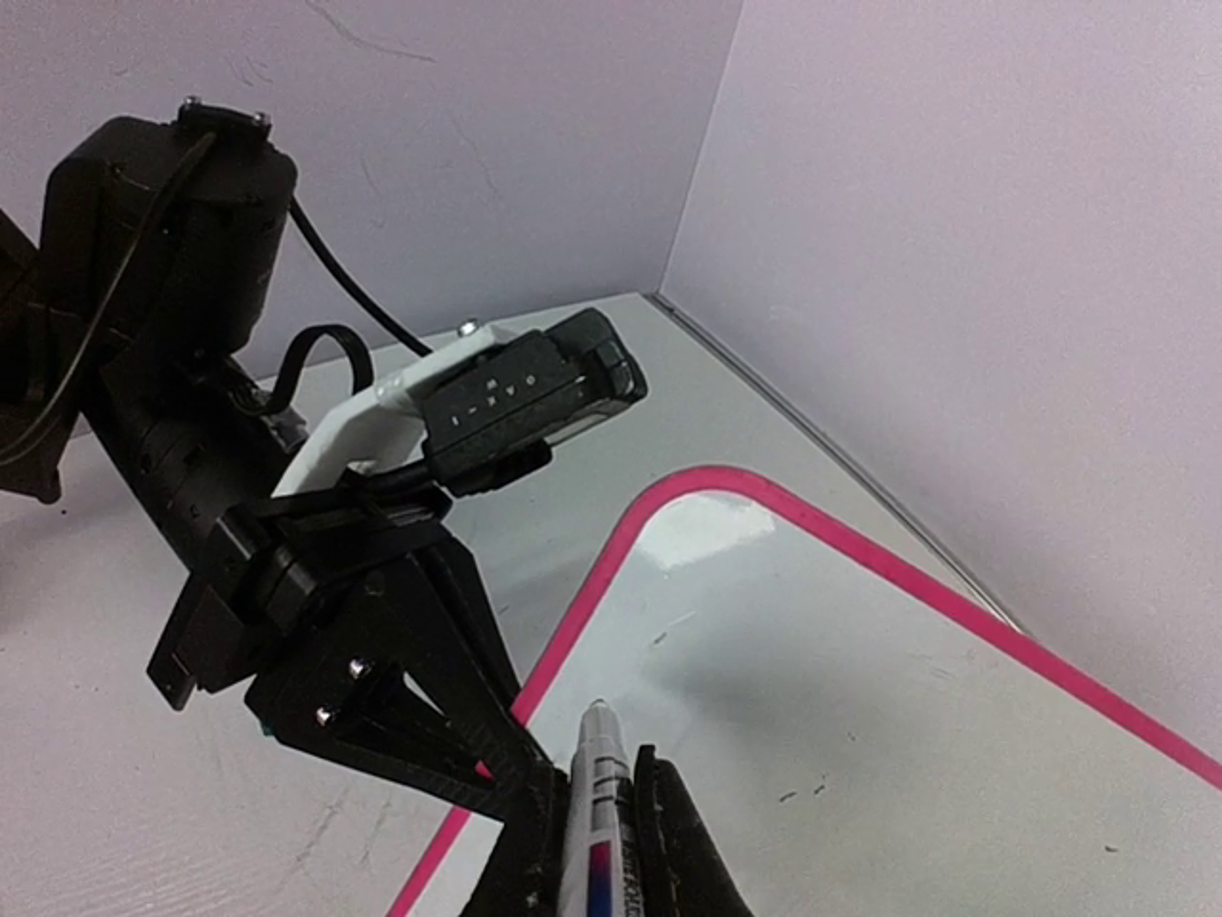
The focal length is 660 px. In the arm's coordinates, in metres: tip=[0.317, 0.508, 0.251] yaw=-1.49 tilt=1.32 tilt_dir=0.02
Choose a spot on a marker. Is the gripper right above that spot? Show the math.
Marker: at (600, 879)
Where the gripper would land: (612, 789)
Gap right in the picture ≈ -0.008 m
Gap up in the picture ≈ -0.019 m
Picture right, in the arm's axes = (cos(yaw), sin(yaw)) = (cos(-1.49), sin(-1.49)) = (0.081, -0.997)
Picture up, in the arm's axes = (-sin(yaw), cos(yaw)) = (0.997, 0.081)
Move = gap right × picture right + gap up × picture up = -0.008 × (0.081, -0.997) + (-0.019) × (0.997, 0.081) = (-0.020, 0.006) m
New position = tip + move = (0.317, 0.508) + (-0.020, 0.006) = (0.297, 0.514) m
Distance to move = √((-0.020)² + 0.006²) = 0.021 m
Lined up (within 0.02 m)? 0.021 ≥ 0.02, so no
